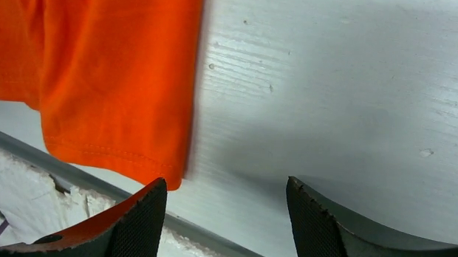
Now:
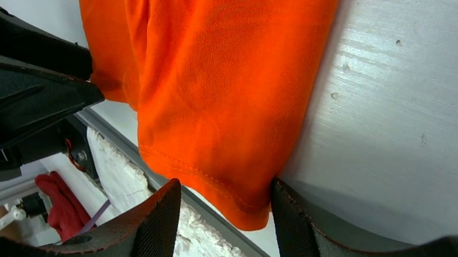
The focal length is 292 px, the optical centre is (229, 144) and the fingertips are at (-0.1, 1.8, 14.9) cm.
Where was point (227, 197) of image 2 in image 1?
[142, 166]
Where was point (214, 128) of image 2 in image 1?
[121, 108]
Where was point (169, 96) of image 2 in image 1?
[73, 82]
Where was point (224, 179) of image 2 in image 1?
[137, 150]
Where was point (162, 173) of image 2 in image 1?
[72, 162]
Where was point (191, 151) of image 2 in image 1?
[101, 133]
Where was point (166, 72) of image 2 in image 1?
[67, 60]
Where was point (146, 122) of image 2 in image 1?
[50, 112]
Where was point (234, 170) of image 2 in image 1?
[145, 141]
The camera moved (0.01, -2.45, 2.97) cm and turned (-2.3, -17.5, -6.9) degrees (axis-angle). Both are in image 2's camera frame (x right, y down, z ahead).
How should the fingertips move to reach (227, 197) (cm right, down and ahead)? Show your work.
Match in image 1: (142, 166)
Lens distortion: small
Corrected for the turn = (142, 166) rotated by (2.3, 17.5, 6.9) degrees = (232, 149)
Parallax in y = 149 - 197 = -48 px
Pixels from centre = 149 - 144 = 5 px
Depth = (focal length × move down - pixels from centre × move ahead) / parallax = (292 × (-2.45) - 5 × 2.97) / (-48) = (-715.4 - 14.85) / (-48) = -730.25 / (-48) = 15.2 cm
Right of the camera = (x - centre x) × depth / focal length = (227 - 229) × 15.2 / 292 = -0.1 cm
Down from the camera = (y - centre y) × depth / focal length = (197 - 144) × 15.2 / 292 = 2.8 cm
From the fingertips = (right, down, depth) - fingertips = (-0.1, 2.8, 15.2) - (-0.1, 1.8, 14.9) = (0.0, 1.0, 0.3) cm
Between the fingers? yes
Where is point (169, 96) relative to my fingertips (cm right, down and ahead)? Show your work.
Match in image 1: (73, 82)
Lens distortion: small
Corrected for the turn = (73, 82) rotated by (2.3, 17.5, 6.9) degrees = (181, 65)
Parallax in y = 65 - 96 = -31 px
Pixels from centre = 65 - 144 = -79 px
Depth = (focal length × move down - pixels from centre × move ahead) / parallax = (292 × (-2.45) - (-79) × 2.97) / (-31) = (-715.4 - (-234.63)) / (-31) = -480.77 / (-31) = 15.5 cm
Right of the camera = (x - centre x) × depth / focal length = (169 - 229) × 15.5 / 292 = -3.2 cm
Down from the camera = (y - centre y) × depth / focal length = (96 - 144) × 15.5 / 292 = -2.5 cm
From the fingertips = (right, down, depth) - fingertips = (-3.2, -2.5, 15.5) - (-0.1, 1.8, 14.9) = (-3.1, -4.3, 0.6) cm
Between the fingers? no
